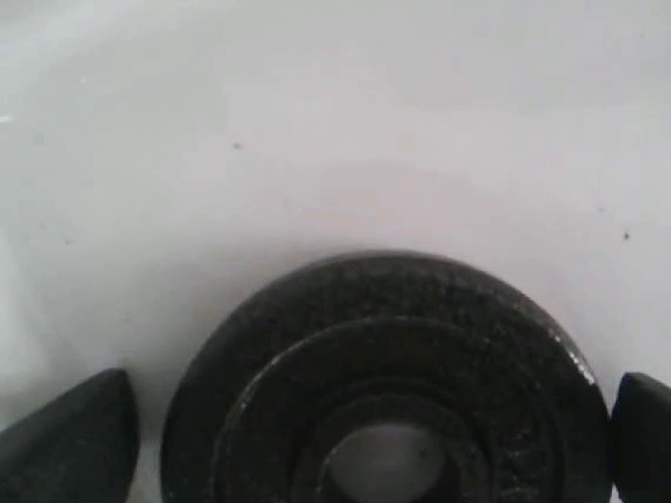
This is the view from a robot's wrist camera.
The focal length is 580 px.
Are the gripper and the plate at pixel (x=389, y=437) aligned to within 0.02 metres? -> Yes.
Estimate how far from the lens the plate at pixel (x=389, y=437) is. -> 0.124 metres.
